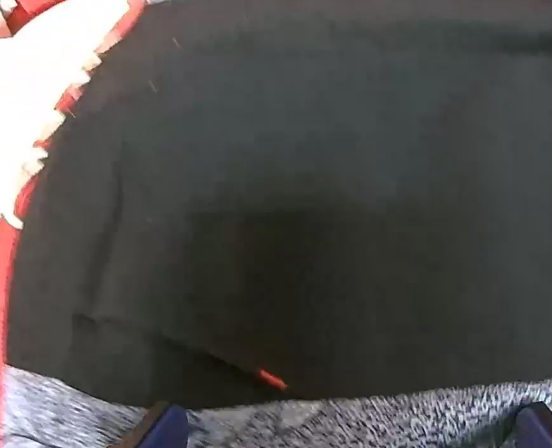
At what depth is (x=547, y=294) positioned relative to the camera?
113mm

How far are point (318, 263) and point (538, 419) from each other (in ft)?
0.30

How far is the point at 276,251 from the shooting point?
14.6 cm

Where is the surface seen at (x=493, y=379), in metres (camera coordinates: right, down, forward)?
(0.069, 0.049, 0.104)

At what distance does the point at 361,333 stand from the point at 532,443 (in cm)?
6.6

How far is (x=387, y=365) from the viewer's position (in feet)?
0.38

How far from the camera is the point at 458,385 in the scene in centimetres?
10.6

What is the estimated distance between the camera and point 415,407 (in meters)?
0.11

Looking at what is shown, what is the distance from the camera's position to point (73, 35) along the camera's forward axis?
31.6 centimetres

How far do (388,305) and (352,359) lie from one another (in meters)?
0.02

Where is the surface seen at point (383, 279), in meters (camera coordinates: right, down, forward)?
(0.037, 0.019, 0.131)

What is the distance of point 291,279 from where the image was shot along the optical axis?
14.0 centimetres

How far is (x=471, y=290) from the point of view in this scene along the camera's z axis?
4.79 inches

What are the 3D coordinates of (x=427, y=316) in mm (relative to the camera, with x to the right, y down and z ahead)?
(50, 30, 121)

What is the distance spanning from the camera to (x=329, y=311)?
0.429 ft
